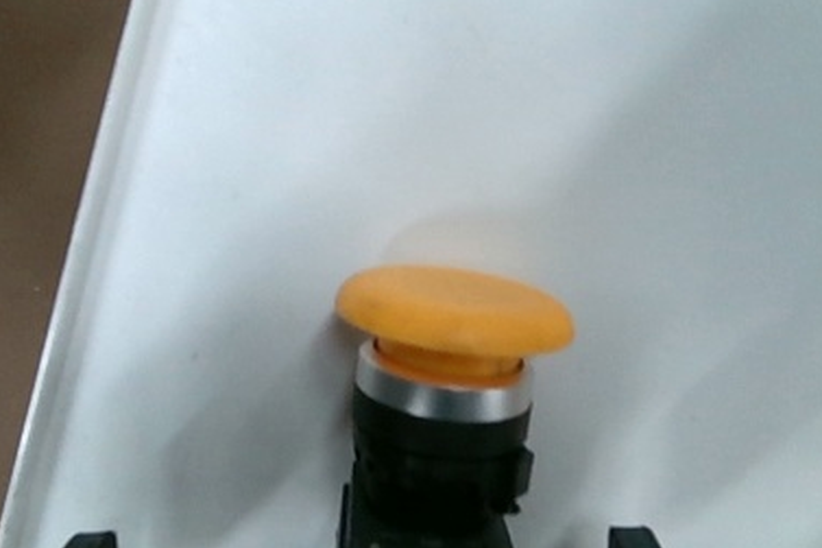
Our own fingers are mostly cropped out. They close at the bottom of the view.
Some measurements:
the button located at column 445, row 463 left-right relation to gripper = right
